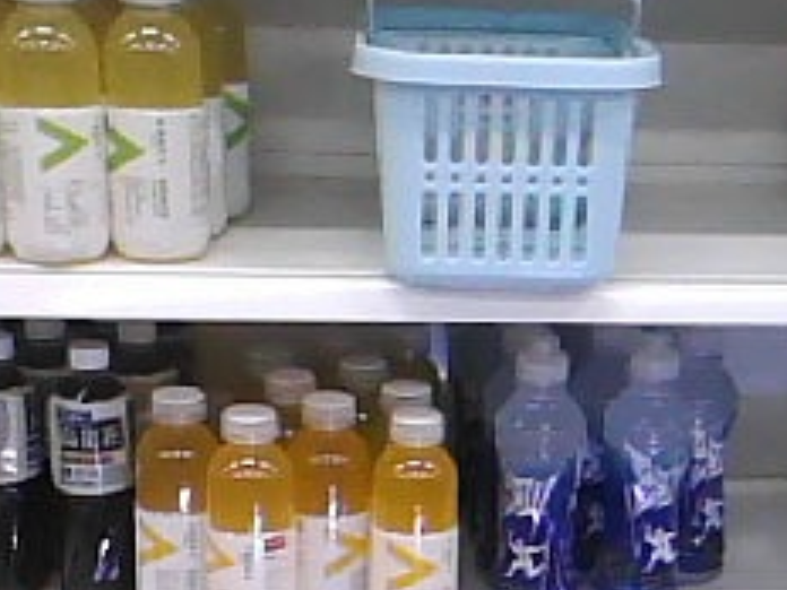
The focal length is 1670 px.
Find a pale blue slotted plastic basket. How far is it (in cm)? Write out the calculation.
Location: (500, 140)
Endpoints: (373, 123), (634, 130)
Size in the image = √((634 − 373)² + (130 − 123)²) = 261 px
Physical size ≈ 16.6 cm
Depth = focal length × physical size / size in the image = 1670 × 16.6 / 261 = 106.2 cm
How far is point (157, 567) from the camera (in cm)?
124.8
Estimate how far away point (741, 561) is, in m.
1.448
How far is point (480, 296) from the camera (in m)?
1.126
